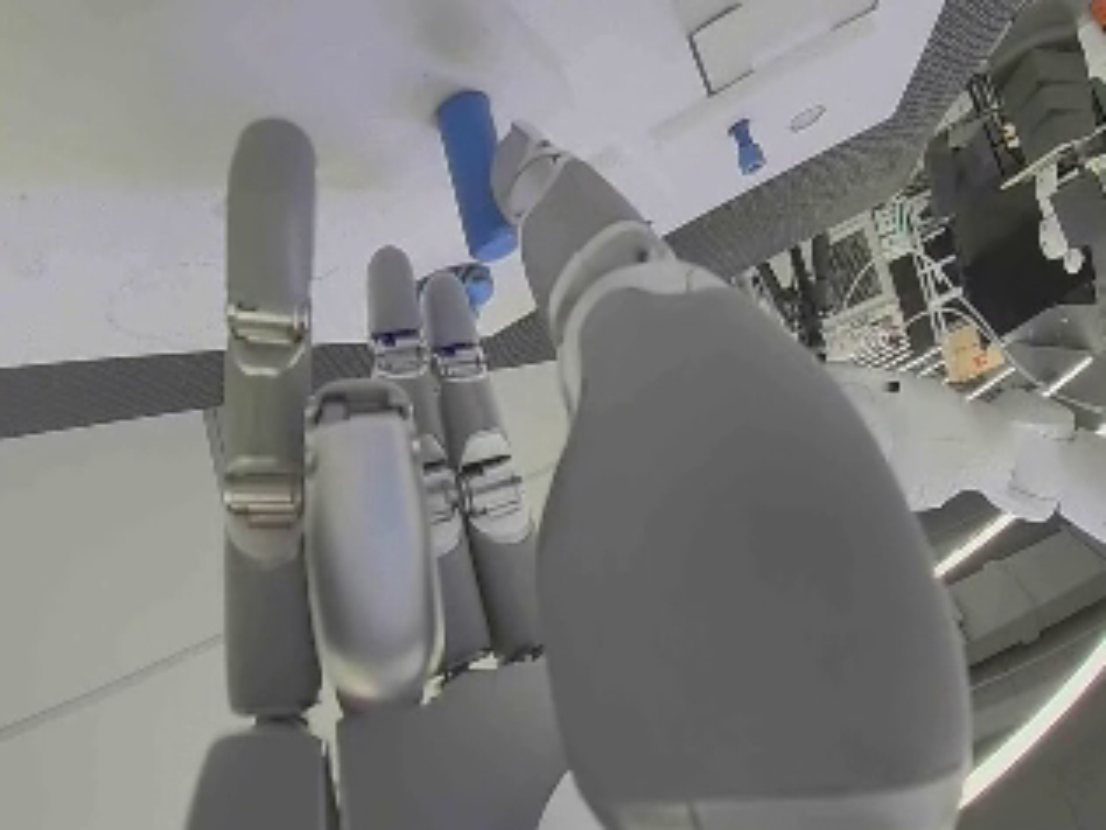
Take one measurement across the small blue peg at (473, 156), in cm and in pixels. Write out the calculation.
Real size ≈ 4.6 cm
Endpoints: (457, 91), (499, 258)
Size in the image = √((499 − 457)² + (258 − 91)²) = 172 px
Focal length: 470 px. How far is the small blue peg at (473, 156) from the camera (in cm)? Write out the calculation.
Distance from the camera = focal length × real size / size in the image = 470 × 4.6 / 172 = 12.6 cm
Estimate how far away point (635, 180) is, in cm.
23.8
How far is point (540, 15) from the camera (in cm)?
11.8
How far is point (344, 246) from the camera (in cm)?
18.6
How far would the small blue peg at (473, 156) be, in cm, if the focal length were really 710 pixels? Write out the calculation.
Distance from the camera = focal length × real size / size in the image = 710 × 4.6 / 172 = 19.0 cm
